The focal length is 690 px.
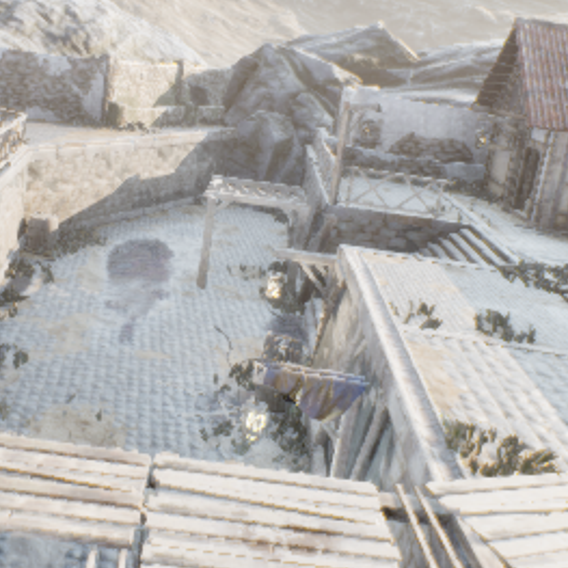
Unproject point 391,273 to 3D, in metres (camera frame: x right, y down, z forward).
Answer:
(2.12, -0.32, 14.88)

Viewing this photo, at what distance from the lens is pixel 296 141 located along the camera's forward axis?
111 feet

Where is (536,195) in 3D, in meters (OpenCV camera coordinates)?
(7.33, -2.80, 21.81)

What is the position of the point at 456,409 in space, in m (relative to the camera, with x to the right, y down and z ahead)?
(2.08, 1.49, 9.40)

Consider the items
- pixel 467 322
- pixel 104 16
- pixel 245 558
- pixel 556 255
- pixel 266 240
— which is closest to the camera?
pixel 245 558

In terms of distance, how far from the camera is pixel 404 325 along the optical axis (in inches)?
470

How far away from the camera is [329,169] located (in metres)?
22.6

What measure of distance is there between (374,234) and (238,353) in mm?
5907

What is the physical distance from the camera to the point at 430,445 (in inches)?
329

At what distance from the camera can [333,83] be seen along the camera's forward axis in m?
35.9

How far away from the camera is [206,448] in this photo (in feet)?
44.2

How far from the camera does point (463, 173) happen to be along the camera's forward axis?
2665 centimetres

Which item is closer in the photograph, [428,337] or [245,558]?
[245,558]

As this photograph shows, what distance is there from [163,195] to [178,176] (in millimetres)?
1352

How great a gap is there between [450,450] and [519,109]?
1762cm

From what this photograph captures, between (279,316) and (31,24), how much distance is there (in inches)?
985

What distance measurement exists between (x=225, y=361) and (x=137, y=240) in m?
9.87

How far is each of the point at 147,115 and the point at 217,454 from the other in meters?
22.1

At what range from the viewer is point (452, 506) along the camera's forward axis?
6.95 meters

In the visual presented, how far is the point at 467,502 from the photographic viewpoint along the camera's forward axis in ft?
23.3

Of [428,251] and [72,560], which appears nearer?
[72,560]

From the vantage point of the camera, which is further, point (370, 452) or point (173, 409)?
point (173, 409)

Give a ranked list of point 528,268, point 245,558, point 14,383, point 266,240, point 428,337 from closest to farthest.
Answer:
1. point 245,558
2. point 428,337
3. point 14,383
4. point 528,268
5. point 266,240
